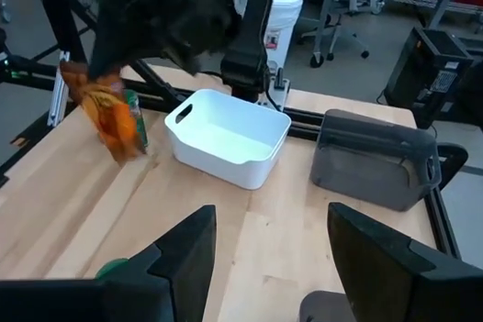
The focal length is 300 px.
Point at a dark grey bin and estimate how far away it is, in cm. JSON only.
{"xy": [375, 157], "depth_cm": 52.0}
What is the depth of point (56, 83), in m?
0.60
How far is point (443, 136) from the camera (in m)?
2.08
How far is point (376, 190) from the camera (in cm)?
48.7
